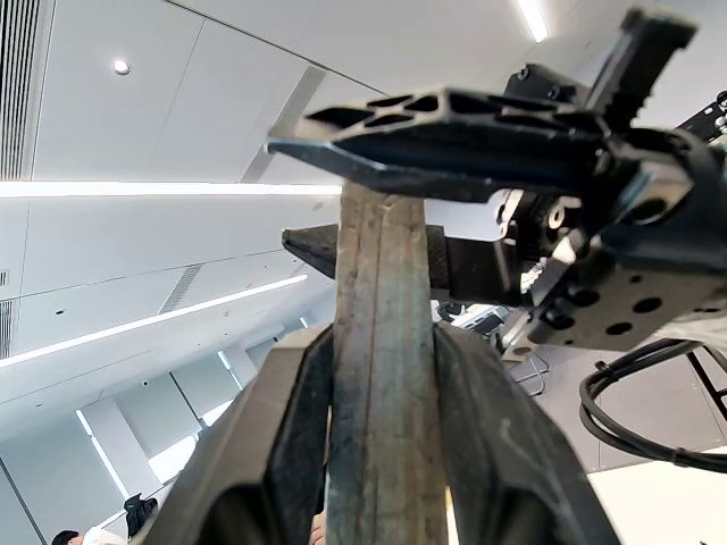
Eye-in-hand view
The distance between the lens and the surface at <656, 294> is 115 millimetres.
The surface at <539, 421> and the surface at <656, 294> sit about 88 millimetres from each other.
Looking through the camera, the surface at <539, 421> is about 60 millimetres away.
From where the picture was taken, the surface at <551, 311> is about 124 millimetres away.
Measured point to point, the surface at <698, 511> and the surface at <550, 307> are 426 millimetres apart.
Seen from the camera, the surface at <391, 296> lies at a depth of 93 millimetres.
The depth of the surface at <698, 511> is 354 millimetres.
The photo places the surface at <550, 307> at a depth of 123 millimetres.
